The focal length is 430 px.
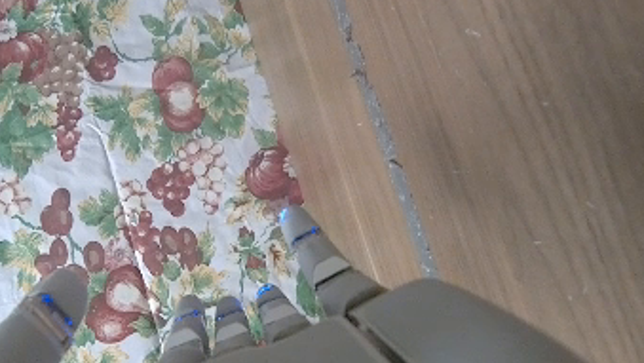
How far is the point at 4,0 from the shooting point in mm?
512

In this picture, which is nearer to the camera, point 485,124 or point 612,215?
point 612,215

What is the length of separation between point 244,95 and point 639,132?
1.492 feet

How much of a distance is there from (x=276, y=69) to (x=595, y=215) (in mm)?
376

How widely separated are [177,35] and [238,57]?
0.084 m

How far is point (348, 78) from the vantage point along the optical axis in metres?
0.325

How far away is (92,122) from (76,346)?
256mm

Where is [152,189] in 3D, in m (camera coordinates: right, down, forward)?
(-0.208, 0.007, 0.495)

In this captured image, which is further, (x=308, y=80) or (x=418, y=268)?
(x=308, y=80)

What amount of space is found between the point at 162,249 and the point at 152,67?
8.59 inches

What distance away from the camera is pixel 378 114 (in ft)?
0.967

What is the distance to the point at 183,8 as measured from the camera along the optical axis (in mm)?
561

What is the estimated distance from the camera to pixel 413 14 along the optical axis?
0.770 ft

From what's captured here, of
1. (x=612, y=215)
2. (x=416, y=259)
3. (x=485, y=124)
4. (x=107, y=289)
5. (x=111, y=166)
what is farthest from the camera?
(x=111, y=166)

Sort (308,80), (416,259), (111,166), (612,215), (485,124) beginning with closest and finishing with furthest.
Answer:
(612,215)
(485,124)
(416,259)
(308,80)
(111,166)

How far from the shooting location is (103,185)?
1.577ft

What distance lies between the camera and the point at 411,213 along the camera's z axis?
287mm

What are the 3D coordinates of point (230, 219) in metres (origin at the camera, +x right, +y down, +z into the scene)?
(-0.113, 0.043, 0.513)

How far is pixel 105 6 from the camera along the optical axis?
0.539 m

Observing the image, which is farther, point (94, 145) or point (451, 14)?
point (94, 145)

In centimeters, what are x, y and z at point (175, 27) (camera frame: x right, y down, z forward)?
(-19.3, -18.4, 55.3)

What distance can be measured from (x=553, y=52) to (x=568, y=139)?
1.06 inches

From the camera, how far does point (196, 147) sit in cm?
52.2
